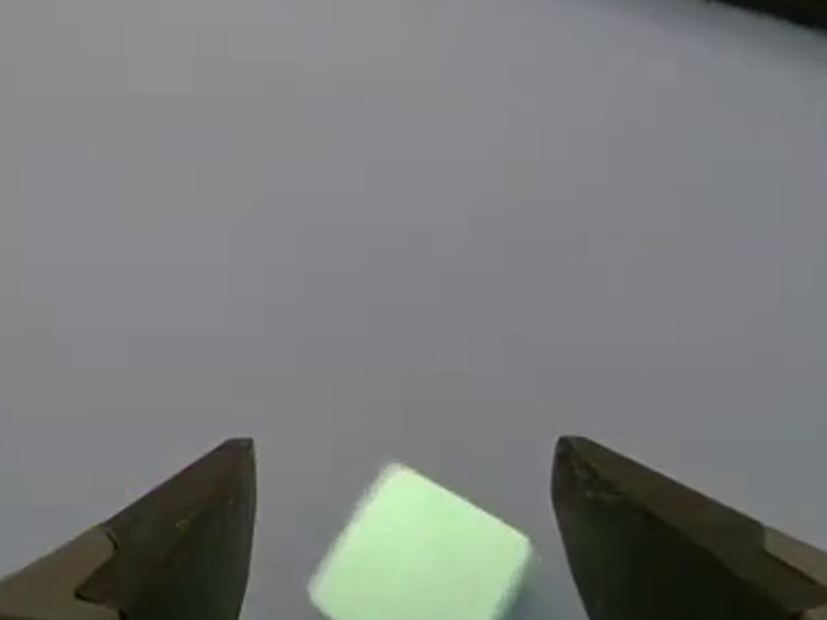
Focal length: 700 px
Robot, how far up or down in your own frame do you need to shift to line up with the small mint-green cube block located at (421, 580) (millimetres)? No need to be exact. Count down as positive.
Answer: 23
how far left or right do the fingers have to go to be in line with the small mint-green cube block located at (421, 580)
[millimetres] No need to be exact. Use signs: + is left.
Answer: -4
